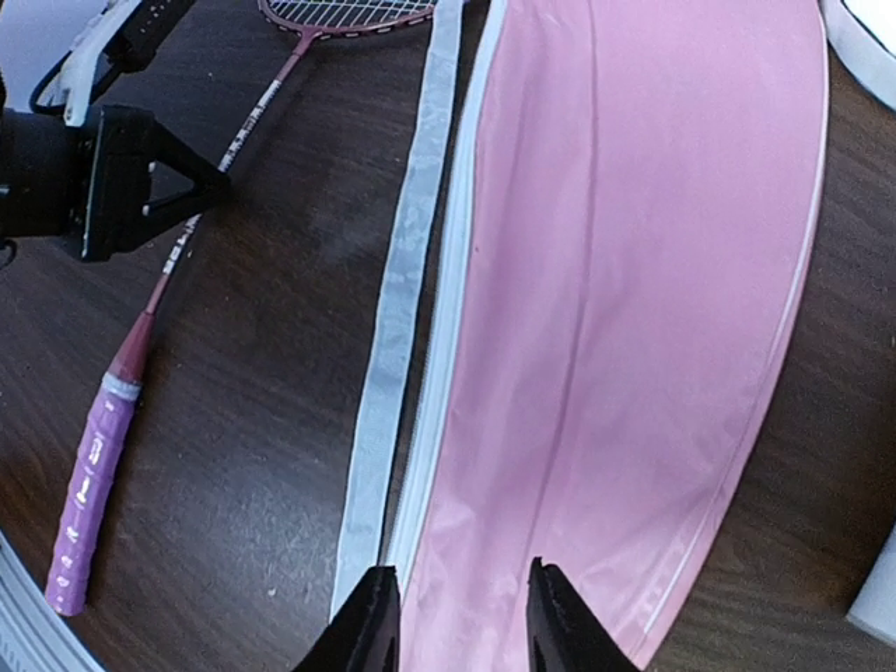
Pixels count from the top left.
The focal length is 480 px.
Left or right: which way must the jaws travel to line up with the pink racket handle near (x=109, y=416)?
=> My answer: left.
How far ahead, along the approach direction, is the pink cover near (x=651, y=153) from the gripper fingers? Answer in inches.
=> It's 6.5 in.
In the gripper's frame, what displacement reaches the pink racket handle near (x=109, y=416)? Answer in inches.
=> It's 7.9 in left, 1.8 in down and 4.7 in forward in the gripper's frame.
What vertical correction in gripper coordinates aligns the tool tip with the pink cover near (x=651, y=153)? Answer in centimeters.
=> The gripper's vertical error to the pink cover near (x=651, y=153), expressed in its own frame, is 8.4 cm up.
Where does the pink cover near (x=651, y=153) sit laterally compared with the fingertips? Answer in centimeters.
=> Roughly 9.5 cm right.
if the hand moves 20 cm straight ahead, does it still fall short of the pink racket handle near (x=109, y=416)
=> no
